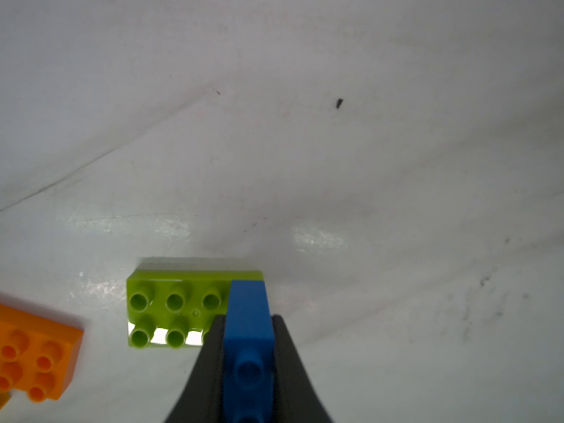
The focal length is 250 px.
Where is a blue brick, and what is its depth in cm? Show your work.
Pixel: (249, 336)
Endpoints: (224, 351), (273, 352)
Apparent size = sqrt((273 - 224)^2 + (352 - 351)^2) = 49 px
Physical size: about 1.4 cm
Depth = focal length * physical size / apparent size = 250 * 1.4 / 49 = 7.1 cm
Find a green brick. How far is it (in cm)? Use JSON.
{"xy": [176, 301], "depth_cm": 11.0}
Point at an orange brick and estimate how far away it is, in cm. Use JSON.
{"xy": [3, 346], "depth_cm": 11.1}
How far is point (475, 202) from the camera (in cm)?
11.9
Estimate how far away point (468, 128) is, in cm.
11.3
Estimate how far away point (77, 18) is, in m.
0.102
